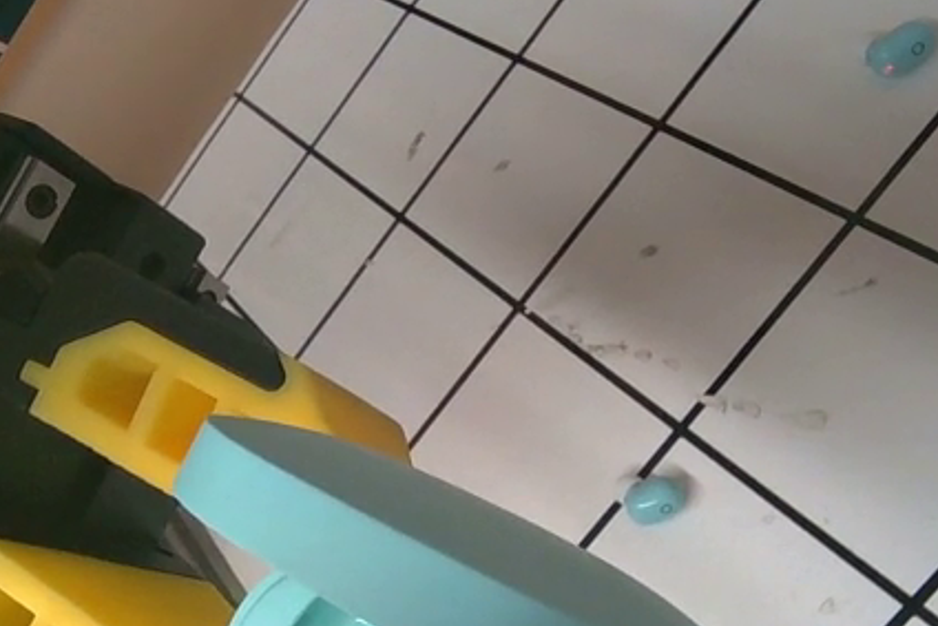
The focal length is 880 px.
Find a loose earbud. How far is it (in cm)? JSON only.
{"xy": [653, 503], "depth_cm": 32.6}
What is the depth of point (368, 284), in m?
0.47
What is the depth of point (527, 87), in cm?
43.8
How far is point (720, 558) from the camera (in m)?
0.32
